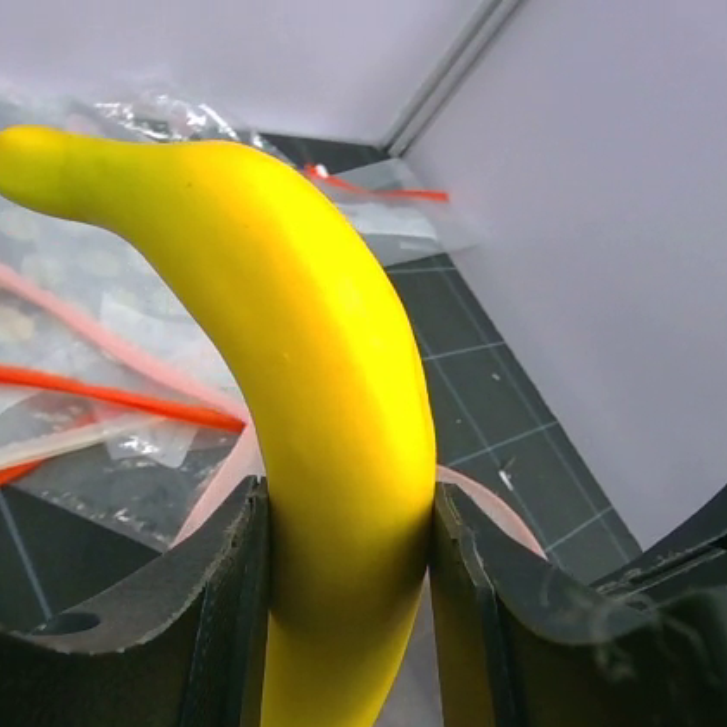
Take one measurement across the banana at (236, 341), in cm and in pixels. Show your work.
Physical size ≈ 11.9 cm
Edges: (156, 145), (383, 700)
Size in pixels = sqrt((383 - 156)^2 + (700 - 145)^2) = 600 px
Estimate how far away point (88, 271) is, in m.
0.489
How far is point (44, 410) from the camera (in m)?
0.414
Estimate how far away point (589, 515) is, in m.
0.696
